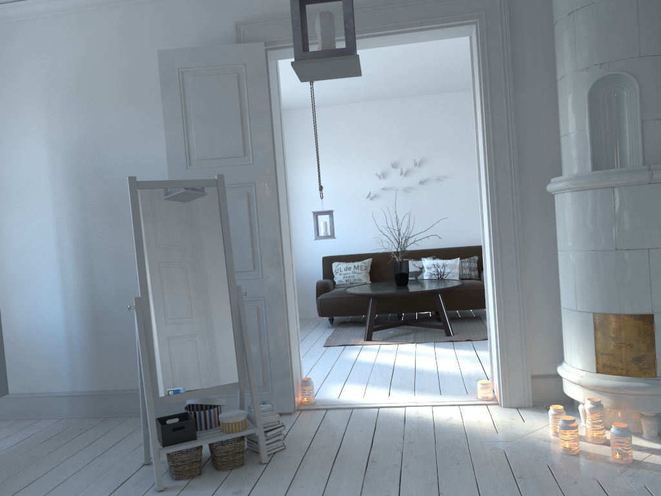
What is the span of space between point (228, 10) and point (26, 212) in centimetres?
194

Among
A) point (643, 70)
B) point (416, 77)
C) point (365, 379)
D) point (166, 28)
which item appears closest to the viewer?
point (643, 70)

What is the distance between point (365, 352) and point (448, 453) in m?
2.49

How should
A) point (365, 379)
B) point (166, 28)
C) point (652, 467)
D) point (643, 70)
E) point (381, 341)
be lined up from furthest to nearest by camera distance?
1. point (381, 341)
2. point (365, 379)
3. point (166, 28)
4. point (643, 70)
5. point (652, 467)

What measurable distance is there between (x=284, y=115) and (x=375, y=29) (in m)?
4.31

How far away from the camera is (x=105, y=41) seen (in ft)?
12.5

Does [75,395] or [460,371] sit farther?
[460,371]

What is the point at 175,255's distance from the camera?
2911mm

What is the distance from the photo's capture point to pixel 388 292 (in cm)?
575

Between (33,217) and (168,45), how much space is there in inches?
59.1

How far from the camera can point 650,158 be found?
2.79m

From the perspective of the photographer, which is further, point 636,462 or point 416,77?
point 416,77

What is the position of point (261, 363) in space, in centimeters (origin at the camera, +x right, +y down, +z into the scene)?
(-44, 67, 364)

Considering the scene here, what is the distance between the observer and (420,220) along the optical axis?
24.5ft

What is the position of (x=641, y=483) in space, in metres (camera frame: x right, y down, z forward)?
(1.30, 0.94, 2.39)

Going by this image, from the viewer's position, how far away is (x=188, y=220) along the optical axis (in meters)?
2.95

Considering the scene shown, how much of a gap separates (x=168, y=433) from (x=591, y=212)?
7.74 ft

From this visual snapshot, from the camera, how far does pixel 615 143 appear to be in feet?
9.64

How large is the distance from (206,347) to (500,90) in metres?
2.23

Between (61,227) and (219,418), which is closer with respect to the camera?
(219,418)

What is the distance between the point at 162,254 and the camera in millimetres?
2885

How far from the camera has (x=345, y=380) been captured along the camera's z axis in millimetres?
4412

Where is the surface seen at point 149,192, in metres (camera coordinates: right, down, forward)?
(-0.91, -0.33, 2.88)
